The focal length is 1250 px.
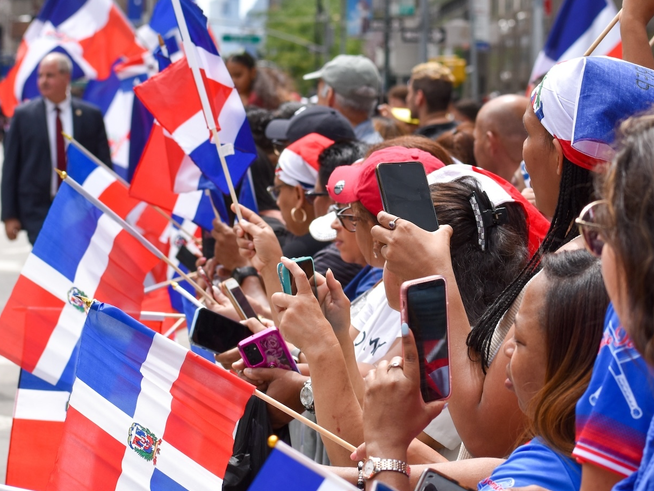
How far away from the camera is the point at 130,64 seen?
36.6ft

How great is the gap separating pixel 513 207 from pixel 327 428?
3.14 ft

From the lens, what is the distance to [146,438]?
3408 mm

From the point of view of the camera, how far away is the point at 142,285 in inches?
205

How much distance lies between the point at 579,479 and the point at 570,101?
91 centimetres

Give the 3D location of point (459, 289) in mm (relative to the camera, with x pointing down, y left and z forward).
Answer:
(123, -367, 3463)

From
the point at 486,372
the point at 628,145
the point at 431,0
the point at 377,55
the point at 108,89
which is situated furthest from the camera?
the point at 431,0

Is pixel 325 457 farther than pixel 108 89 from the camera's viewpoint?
No

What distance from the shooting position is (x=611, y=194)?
5.91 feet

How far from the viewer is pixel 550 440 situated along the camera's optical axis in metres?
2.43

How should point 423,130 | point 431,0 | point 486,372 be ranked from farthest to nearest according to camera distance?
point 431,0 > point 423,130 > point 486,372

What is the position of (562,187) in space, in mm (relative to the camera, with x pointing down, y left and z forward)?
(-142, -581, 3056)

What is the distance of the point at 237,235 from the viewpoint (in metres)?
5.27

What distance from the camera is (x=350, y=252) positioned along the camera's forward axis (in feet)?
14.0

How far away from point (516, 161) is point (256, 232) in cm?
259

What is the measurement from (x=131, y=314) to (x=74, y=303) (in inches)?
15.9

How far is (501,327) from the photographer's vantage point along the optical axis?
307 centimetres

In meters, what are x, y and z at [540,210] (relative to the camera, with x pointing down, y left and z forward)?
(-0.10, -0.60, 3.51)

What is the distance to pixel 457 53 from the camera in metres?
42.2

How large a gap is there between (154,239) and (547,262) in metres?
5.51

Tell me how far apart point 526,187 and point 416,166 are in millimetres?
3161

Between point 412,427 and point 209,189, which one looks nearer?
point 412,427

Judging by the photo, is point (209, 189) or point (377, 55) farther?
point (377, 55)
